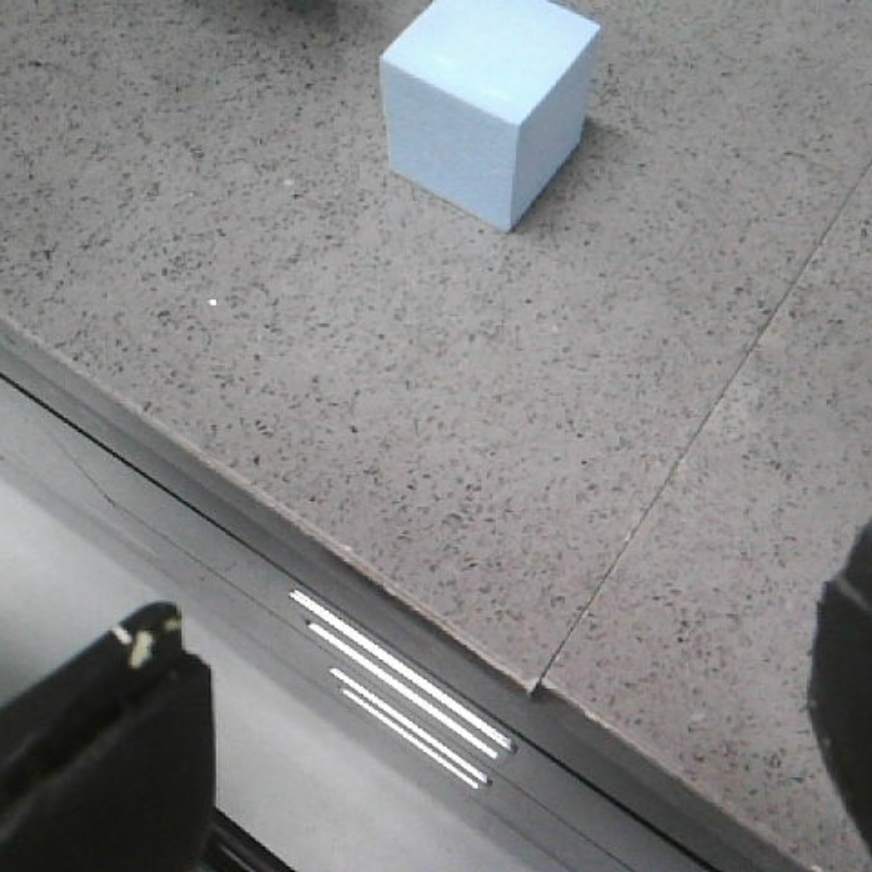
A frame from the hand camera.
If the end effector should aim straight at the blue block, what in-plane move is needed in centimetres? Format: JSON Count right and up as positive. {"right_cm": -0.5, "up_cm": 7.1}
